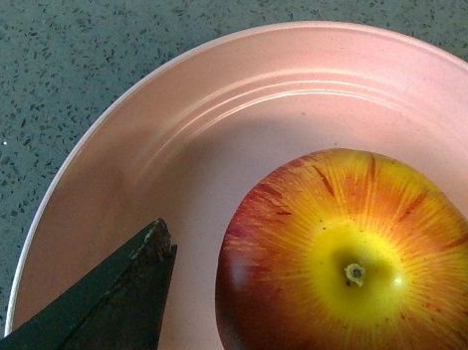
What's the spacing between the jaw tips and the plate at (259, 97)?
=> 8.1 centimeters.
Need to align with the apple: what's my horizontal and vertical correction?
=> 0.4 centimeters right; 0.1 centimeters down.
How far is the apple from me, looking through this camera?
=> 8.9 centimeters.
